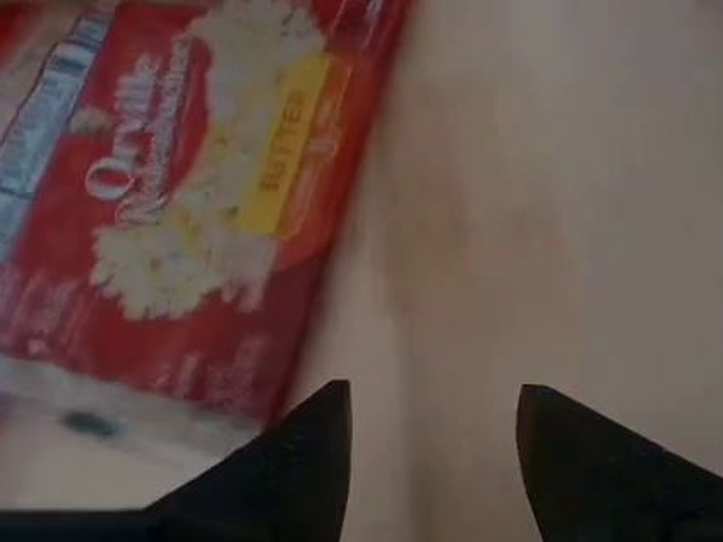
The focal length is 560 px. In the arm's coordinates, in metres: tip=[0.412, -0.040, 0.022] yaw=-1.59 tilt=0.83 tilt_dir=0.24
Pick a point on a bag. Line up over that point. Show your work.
Bag: at (168, 225)
Where the gripper would land: (464, 439)
Offset right in the picture ≈ -0.082 m
Offset up in the picture ≈ 0.065 m
Picture right, in the arm's axes = (cos(yaw), sin(yaw)) = (cos(-1.59), sin(-1.59)) = (-0.019, -1.000)
Picture up, in the arm's axes = (-sin(yaw), cos(yaw)) = (1.000, -0.019)
Move = offset right × picture right + offset up × picture up = -0.082 × (-0.019, -1.000) + 0.065 × (1.000, -0.019) = (0.067, 0.081) m
Goal = tip + move = (0.412, -0.040) + (0.067, 0.081) = (0.479, 0.041) m
Length of the move = √(0.067² + 0.081²) = 0.105 m
Lined up already (within 0.02 m)? 0.105 ≥ 0.02, so no
